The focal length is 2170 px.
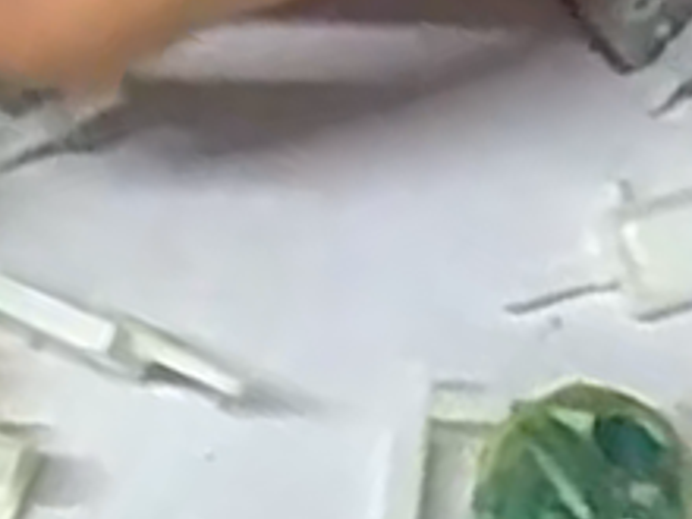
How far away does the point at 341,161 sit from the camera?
36.0 cm

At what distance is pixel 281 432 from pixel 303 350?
0.01 m

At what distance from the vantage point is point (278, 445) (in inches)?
13.47

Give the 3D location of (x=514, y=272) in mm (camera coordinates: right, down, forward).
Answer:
(27, 2, 350)

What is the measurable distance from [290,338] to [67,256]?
0.04 m

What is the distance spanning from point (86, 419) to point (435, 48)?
0.283ft

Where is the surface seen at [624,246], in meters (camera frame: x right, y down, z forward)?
(0.045, -0.002, 0.349)

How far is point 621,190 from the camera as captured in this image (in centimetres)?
35.1

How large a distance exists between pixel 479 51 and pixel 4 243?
8.6 centimetres

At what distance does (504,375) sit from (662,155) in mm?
45

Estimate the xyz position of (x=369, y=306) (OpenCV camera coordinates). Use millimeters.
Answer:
(4, 8, 350)

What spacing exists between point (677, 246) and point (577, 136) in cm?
2.6

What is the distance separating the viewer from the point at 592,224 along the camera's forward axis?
0.35 m

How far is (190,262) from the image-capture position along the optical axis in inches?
13.90

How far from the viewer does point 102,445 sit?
0.34 m

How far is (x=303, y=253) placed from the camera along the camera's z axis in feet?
1.16

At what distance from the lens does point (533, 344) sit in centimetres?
34.6

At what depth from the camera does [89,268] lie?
0.35m
